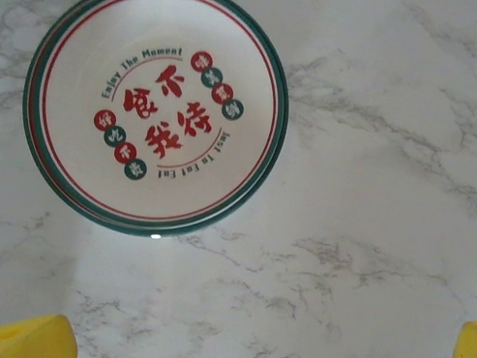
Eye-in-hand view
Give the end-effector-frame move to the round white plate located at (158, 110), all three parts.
left 8.3 cm, then up 0.5 cm, then forward 21.9 cm

